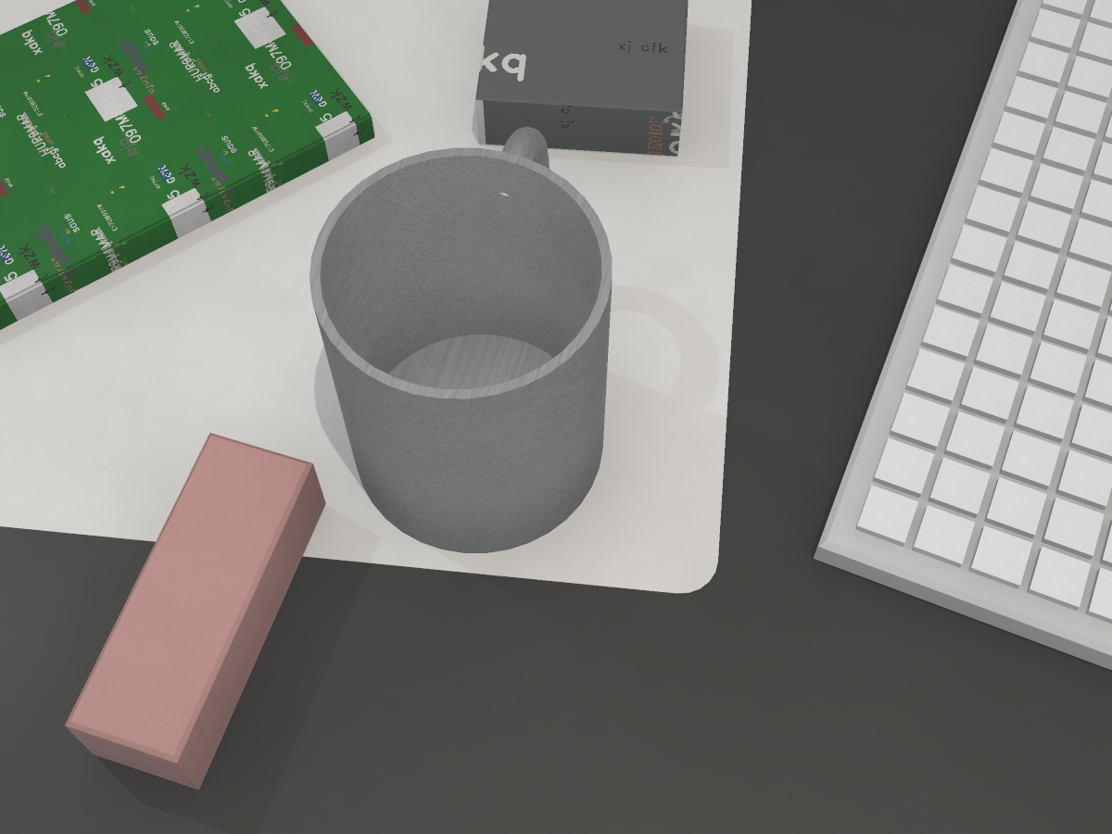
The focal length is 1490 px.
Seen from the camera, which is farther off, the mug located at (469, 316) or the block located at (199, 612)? When the mug located at (469, 316) and the block located at (199, 612) are compared by camera distance, the farther is the mug.
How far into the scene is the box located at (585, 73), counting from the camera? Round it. The camera is separated from the box located at (585, 73) by 56 centimetres.
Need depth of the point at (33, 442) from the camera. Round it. The point at (33, 442) appears at a camera distance of 52 centimetres.
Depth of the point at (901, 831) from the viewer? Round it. From the viewpoint of this photo, the point at (901, 831) is 45 centimetres away.
